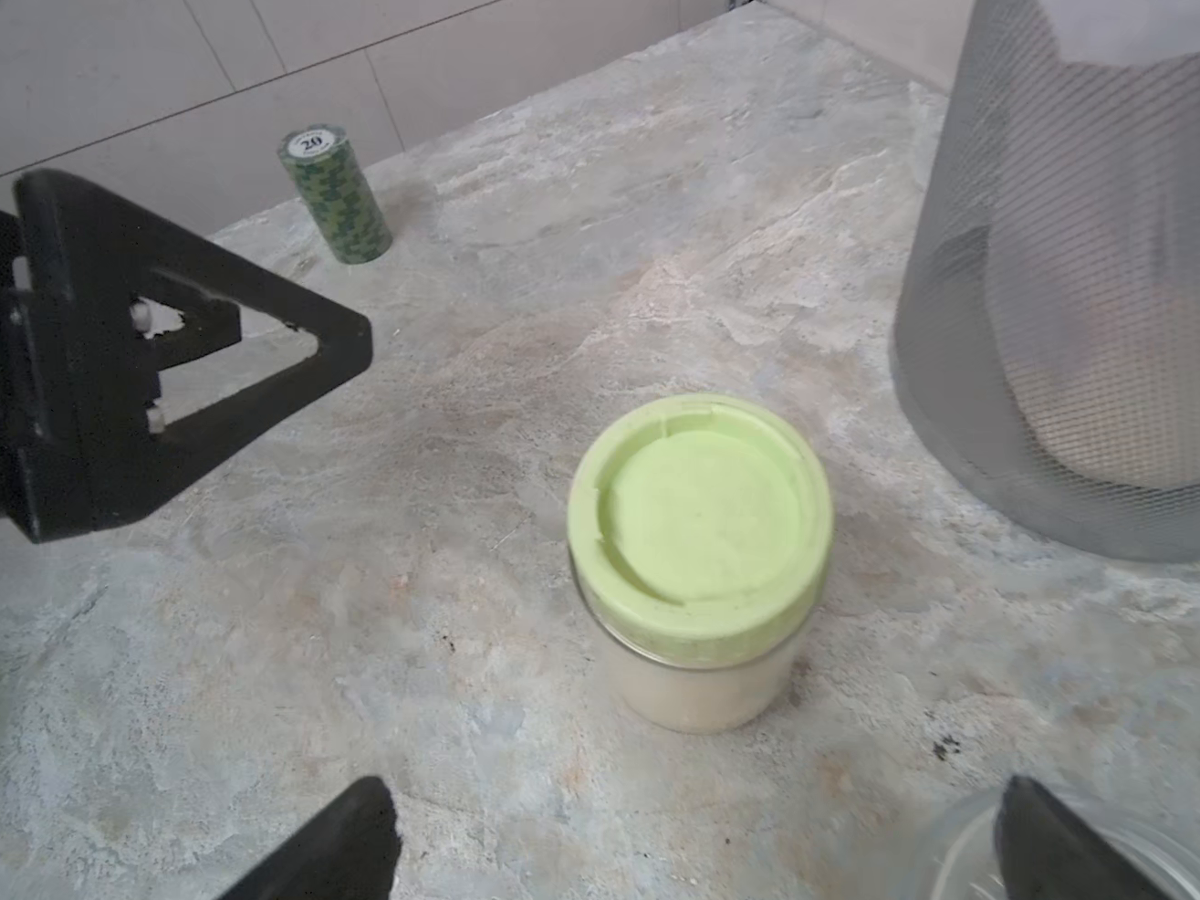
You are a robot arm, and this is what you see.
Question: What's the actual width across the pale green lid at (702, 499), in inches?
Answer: 3.0 in

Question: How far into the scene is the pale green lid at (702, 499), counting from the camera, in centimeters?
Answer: 19.2 cm

